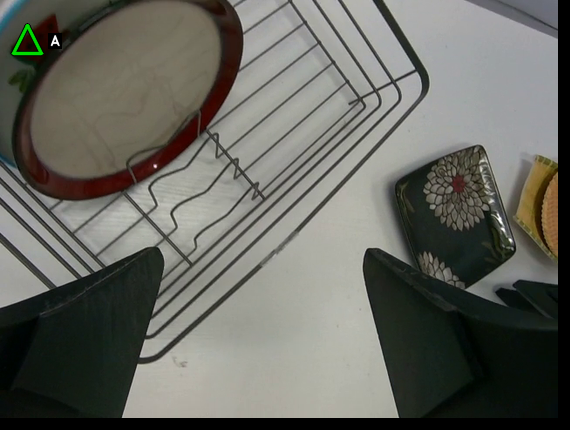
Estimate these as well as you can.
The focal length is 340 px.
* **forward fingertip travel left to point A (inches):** 3.9
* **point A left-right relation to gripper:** left
